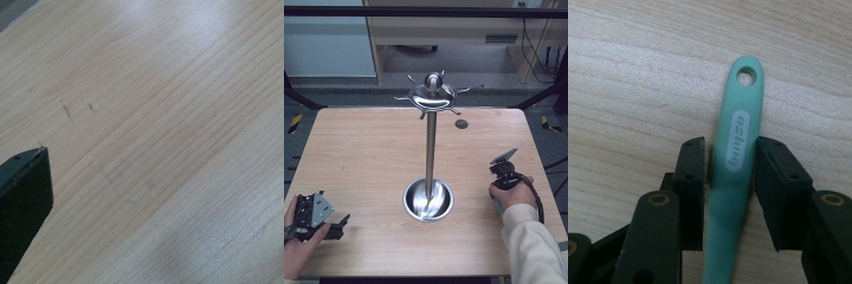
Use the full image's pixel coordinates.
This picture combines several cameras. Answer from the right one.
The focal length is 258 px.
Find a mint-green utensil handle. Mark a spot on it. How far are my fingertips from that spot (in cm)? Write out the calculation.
Where the fingertips would meet: pixel (729, 156), depth ≈ 11.2 cm
Mint-green utensil handle: pixel (734, 172), depth ≈ 8.8 cm
Ahead = object depth - fingertip depth = 8.8 - 11.2 = -2.4 cm
Right of the fingertips ≈ 0.0 cm
Down from the fingertips ≈ 0.4 cm
Straight-line distance = sqrt(ahead^2 + right^2 + down^2) = sqrt((-2.4)^2 + 0.0^2 + 0.4^2) = 2.4 cm
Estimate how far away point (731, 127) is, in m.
0.100
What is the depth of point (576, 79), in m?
0.111
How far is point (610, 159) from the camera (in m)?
0.113
